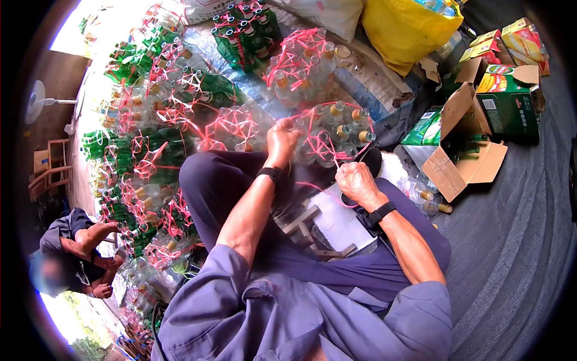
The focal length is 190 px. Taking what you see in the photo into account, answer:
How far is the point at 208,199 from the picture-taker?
31.8 centimetres

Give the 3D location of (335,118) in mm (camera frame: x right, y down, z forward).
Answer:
(113, -205, 583)

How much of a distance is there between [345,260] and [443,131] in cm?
46.1

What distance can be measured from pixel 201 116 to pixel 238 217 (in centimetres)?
45.4

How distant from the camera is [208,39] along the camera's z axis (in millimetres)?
653

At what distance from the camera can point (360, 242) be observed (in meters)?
0.778

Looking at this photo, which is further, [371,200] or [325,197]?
[325,197]

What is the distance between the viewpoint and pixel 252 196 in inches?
14.59

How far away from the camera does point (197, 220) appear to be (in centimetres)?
33.0

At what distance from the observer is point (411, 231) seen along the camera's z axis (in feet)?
0.984

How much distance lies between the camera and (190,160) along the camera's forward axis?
0.318m

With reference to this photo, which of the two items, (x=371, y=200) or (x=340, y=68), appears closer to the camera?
(x=371, y=200)

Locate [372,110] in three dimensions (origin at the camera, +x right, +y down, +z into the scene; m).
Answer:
(0.308, -0.303, 0.715)

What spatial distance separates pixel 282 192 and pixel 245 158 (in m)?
0.302

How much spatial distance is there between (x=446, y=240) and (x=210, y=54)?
1.149 m

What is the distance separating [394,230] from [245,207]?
0.978ft

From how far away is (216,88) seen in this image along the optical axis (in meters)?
0.556

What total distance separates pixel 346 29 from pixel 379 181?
0.669 metres

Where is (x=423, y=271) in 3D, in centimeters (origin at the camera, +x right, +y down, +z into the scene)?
(22.1, 16.3, 25.2)

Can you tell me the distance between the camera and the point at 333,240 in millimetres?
787
